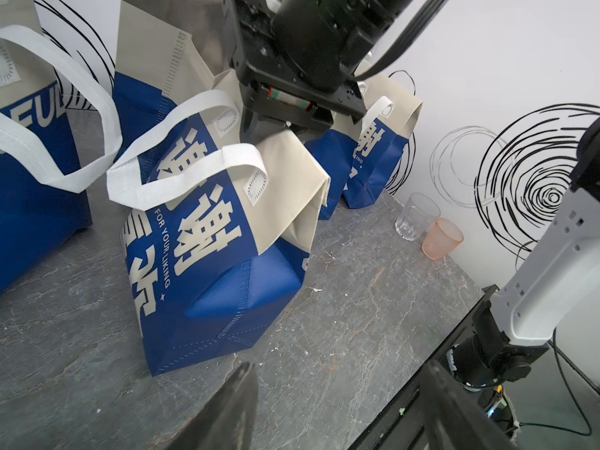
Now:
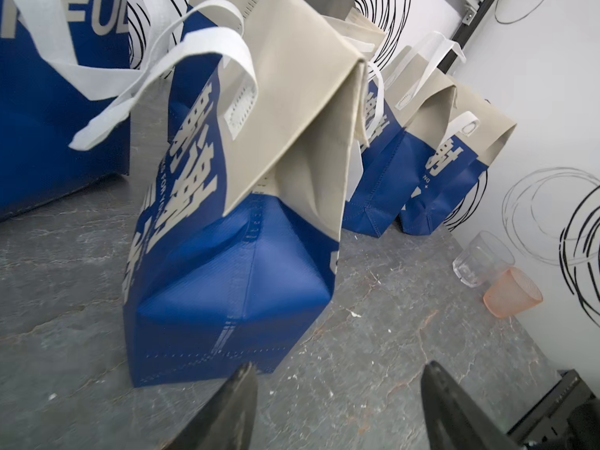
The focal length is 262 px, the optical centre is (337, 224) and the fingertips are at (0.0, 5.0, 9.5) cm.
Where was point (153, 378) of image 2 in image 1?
[168, 366]
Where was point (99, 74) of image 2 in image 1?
[80, 174]
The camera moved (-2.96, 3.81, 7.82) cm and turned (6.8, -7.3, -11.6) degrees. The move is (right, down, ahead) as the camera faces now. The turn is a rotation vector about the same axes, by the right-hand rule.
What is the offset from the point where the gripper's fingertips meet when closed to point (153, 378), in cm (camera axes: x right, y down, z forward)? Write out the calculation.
Match in image 1: (168, 366)
Lens distortion: small, but non-square pixels can throw off triangulation
Depth ≈ 20.2 cm
Right of the camera ≈ -14.2 cm
Down from the camera ≈ 11.2 cm
Offset = (right, down, depth) - fingertips = (-14.2, 11.2, 20.2) - (0.0, 5.0, 9.5) = (-14.2, 6.2, 10.7) cm
Is that point where the fingertips would close? no
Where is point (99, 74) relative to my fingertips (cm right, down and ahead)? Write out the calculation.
Match in image 1: (80, 174)
Lens distortion: small
Without the rotation = (80, 174) rotated by (-6.8, 7.3, 11.6) degrees = (153, 168)
Disparity in y = 168 - 74 = 94 px
Pixels from centre = 168 - 224 = -56 px
Depth = (focal length · move down - pixels from centre · move ahead) / disparity = (262 · 3.81 - (-56) · 7.82) / 94 = (998.22 - (-437.92)) / 94 = 1436.14 / 94 = 15.3 cm
Right of the camera ≈ -13.9 cm
Down from the camera ≈ -8.2 cm
Offset = (right, down, depth) - fingertips = (-13.9, -8.2, 15.3) - (0.0, 5.0, 9.5) = (-13.9, -13.2, 5.8) cm
Is that point where the fingertips would close? no
